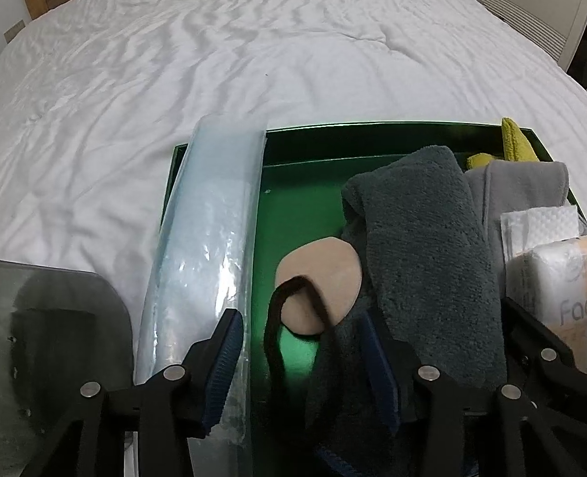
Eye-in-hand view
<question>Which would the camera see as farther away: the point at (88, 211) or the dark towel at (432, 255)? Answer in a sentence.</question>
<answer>As for the point at (88, 211) and the dark towel at (432, 255), the farther away is the point at (88, 211).</answer>
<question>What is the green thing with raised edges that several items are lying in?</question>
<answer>A tray or shallow box</answer>
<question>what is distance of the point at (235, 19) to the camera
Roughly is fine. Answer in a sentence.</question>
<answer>Seen from the camera, the point at (235, 19) lies at a depth of 0.34 meters.</answer>
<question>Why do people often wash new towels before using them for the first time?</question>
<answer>To remove residue and loose lint</answer>
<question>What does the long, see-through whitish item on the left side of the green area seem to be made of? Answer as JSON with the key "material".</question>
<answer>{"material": "plastic"}</answer>
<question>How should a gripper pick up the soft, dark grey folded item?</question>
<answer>Pinch a fold and lift gently</answer>
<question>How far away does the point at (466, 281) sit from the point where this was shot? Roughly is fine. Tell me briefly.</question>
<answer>The camera depth at the point at (466, 281) is 0.09 meters.</answer>
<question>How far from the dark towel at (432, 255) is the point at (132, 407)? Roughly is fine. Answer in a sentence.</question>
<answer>distance from the point at (132, 407) to the dark towel at (432, 255) is roughly 0.11 meters</answer>
